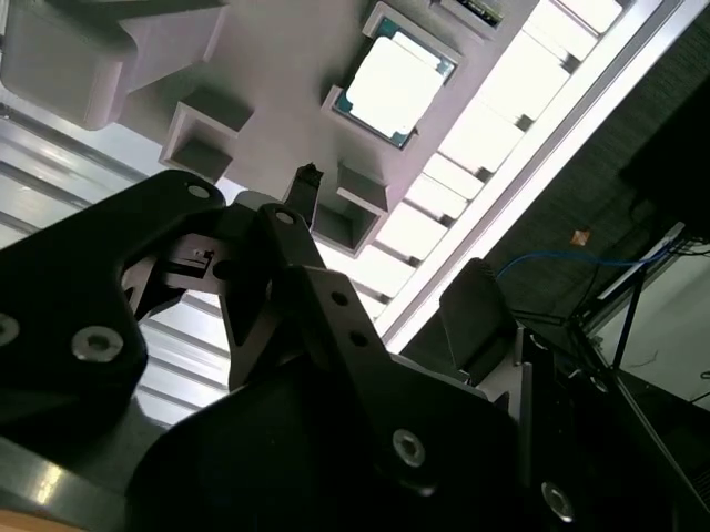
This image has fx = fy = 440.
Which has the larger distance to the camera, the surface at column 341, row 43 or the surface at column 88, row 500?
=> The surface at column 341, row 43.
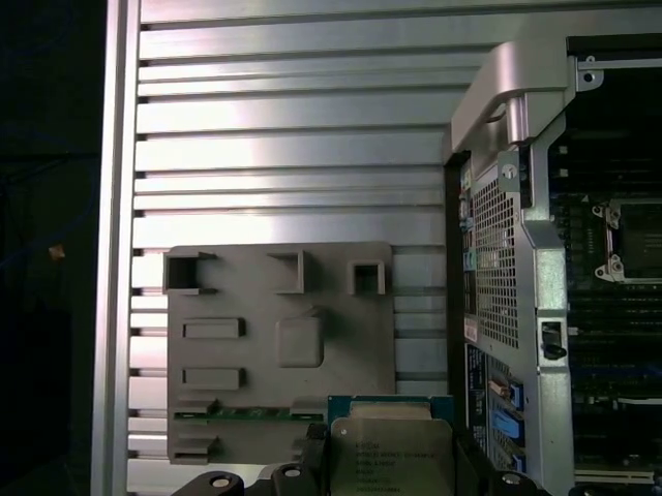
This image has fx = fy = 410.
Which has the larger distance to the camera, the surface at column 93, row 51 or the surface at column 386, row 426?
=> The surface at column 93, row 51.
